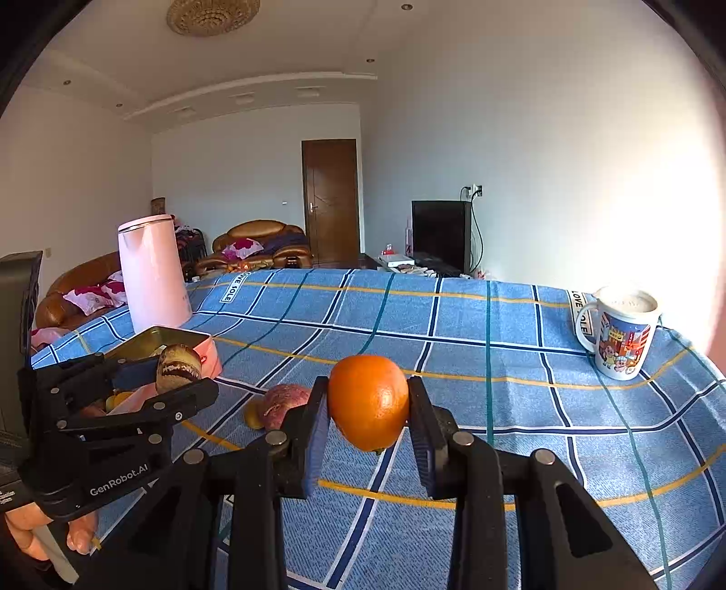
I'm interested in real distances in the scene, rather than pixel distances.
est. distance the spot at pixel (306, 182) to the spot at pixel (369, 241): 138 centimeters.
camera depth of the spot at pixel (306, 182): 398 centimeters.
viewer distance to the spot at pixel (348, 246): 454 centimeters.
the spot at pixel (275, 222) distance from lens: 377 centimeters.
